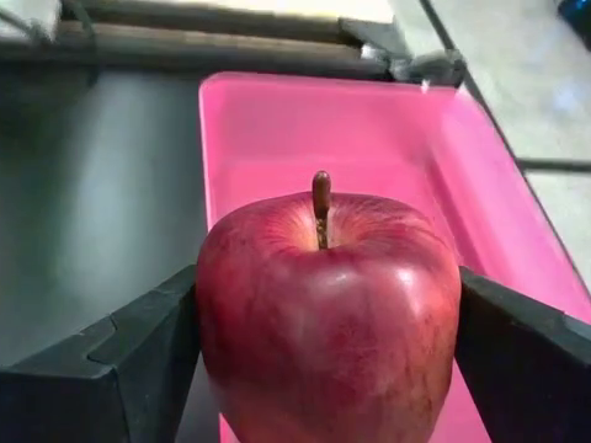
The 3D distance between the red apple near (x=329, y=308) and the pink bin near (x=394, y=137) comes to 25 centimetres.
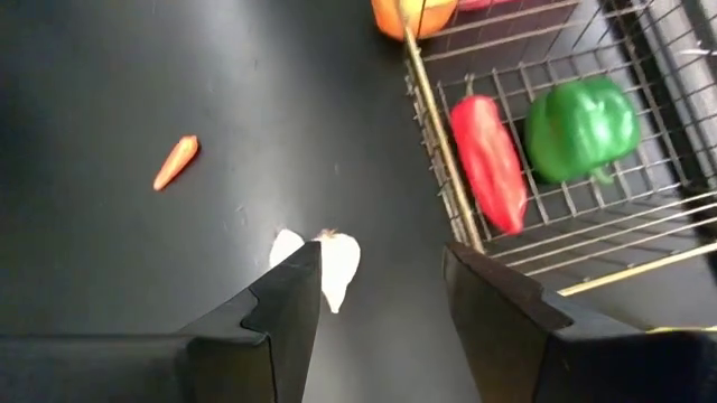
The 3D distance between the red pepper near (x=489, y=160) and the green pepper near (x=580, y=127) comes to 7 centimetres.
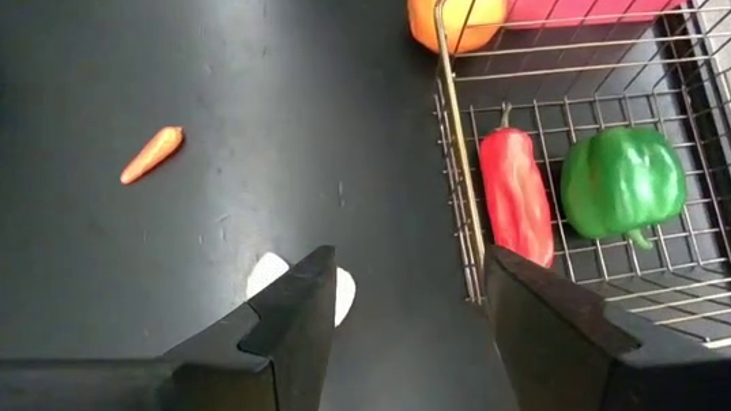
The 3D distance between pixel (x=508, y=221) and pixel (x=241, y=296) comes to 20 centimetres.
